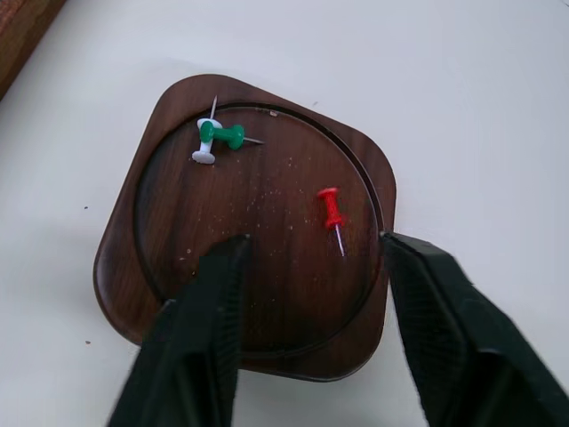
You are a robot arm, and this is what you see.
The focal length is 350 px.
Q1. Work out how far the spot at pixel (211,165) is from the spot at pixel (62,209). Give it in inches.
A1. approximately 1.9 inches

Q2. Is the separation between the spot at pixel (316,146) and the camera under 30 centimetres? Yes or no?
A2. yes

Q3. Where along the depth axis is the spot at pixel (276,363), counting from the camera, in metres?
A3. approximately 0.107 metres

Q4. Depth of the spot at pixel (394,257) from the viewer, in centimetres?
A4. approximately 10.1 centimetres

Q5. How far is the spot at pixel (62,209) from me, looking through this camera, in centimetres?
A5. approximately 10.8 centimetres

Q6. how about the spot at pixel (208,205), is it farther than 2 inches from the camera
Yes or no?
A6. yes

